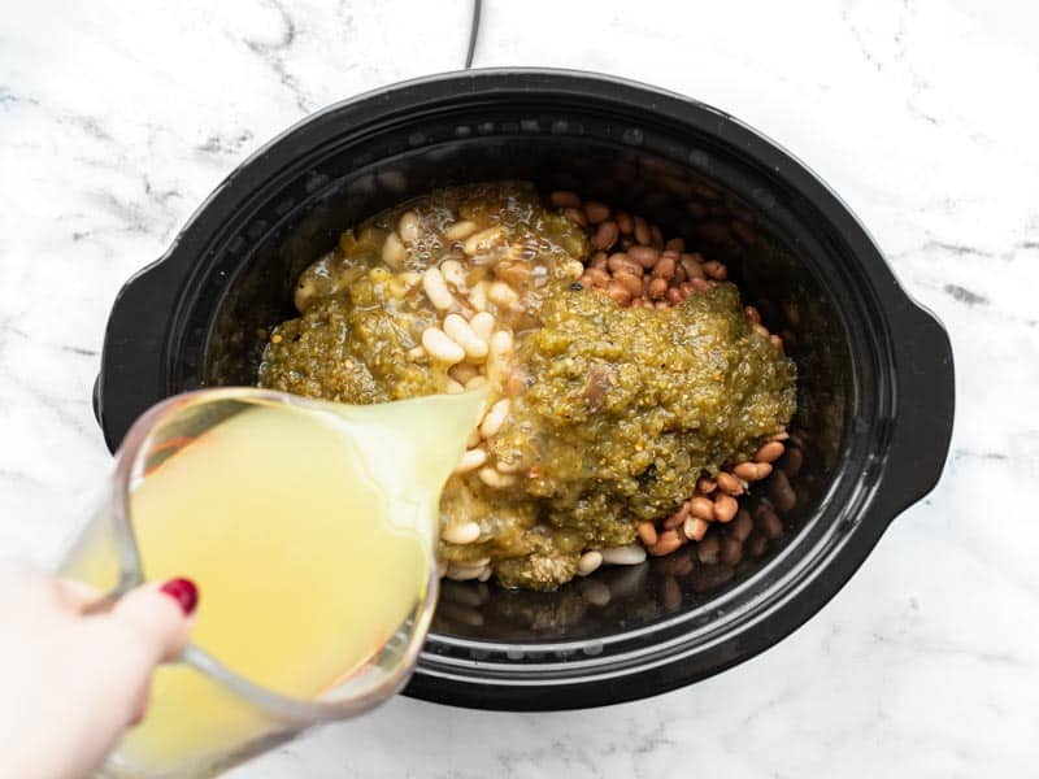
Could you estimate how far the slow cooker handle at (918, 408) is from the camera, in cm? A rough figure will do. about 79 centimetres
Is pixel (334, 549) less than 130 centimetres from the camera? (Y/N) Y
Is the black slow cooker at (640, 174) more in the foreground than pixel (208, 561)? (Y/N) N
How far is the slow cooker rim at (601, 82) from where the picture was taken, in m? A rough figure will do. about 0.79 metres
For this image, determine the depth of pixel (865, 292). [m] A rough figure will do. about 0.79 metres
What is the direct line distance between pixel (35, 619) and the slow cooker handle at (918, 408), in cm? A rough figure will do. about 40 centimetres
